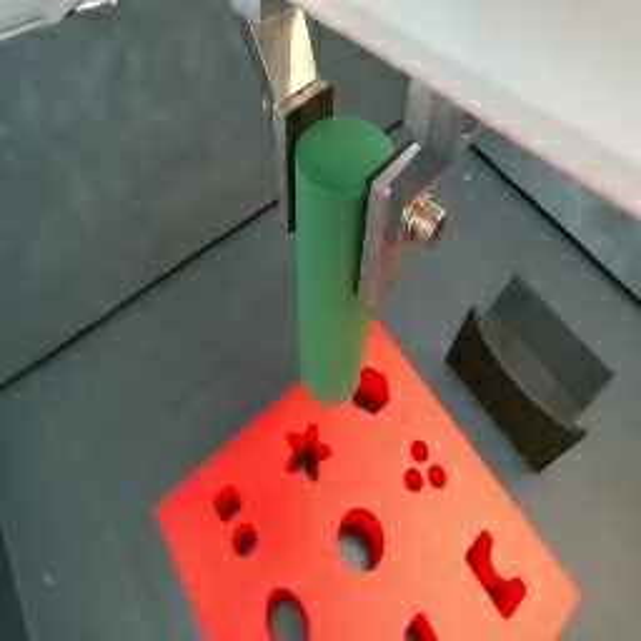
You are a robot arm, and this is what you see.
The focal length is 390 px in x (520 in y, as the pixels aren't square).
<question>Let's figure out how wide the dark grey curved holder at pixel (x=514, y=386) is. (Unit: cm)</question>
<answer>14.8 centimeters.</answer>
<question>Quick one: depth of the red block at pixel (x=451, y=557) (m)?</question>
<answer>0.293 meters.</answer>
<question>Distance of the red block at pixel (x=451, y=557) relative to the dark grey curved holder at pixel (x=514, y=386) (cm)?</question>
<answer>13.1 centimeters.</answer>
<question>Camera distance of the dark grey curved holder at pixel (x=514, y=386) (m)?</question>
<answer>0.351 meters.</answer>
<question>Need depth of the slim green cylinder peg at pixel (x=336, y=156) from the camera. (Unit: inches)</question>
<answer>4.9 inches.</answer>
